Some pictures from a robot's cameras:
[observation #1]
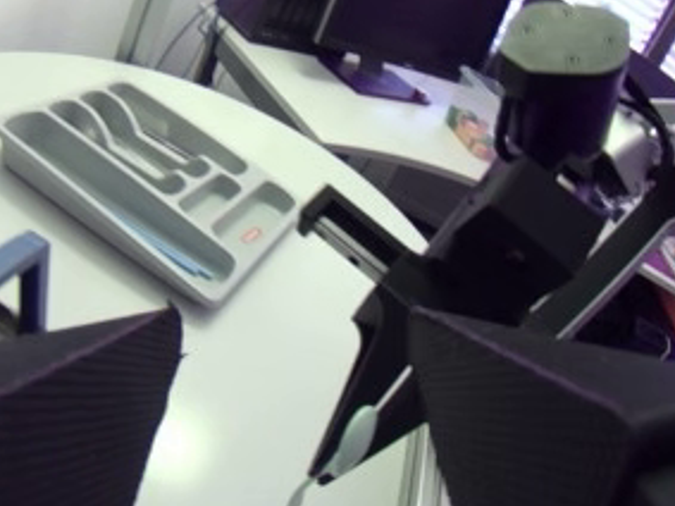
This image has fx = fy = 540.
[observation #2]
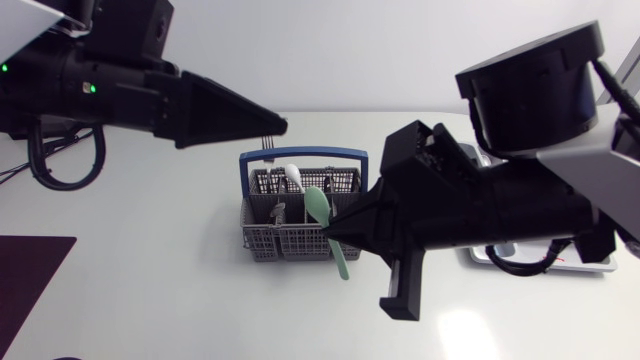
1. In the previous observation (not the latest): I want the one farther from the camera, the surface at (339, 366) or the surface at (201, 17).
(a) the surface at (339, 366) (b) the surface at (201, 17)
b
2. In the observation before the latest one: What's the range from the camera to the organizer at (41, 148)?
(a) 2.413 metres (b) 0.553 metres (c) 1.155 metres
b
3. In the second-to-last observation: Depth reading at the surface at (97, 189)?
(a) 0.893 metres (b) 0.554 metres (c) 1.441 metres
b
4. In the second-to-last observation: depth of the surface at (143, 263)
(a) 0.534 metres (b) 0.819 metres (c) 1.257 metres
a
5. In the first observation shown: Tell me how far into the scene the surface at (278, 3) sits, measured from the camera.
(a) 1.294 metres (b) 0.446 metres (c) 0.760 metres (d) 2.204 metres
a
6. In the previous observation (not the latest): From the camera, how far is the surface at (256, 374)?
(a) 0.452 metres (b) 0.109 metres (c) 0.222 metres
a
